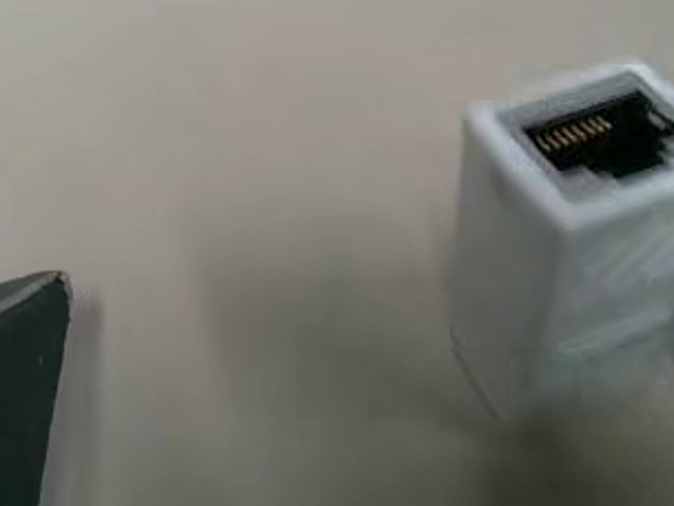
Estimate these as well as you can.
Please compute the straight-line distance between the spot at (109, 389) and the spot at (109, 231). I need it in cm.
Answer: 2.4cm.
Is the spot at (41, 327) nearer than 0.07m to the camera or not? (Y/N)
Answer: N.
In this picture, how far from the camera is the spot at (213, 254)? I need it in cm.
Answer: 11.4cm.
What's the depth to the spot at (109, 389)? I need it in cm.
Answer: 10.3cm.
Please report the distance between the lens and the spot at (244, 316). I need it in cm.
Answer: 11.0cm.
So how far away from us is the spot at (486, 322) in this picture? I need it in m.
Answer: 0.099m.
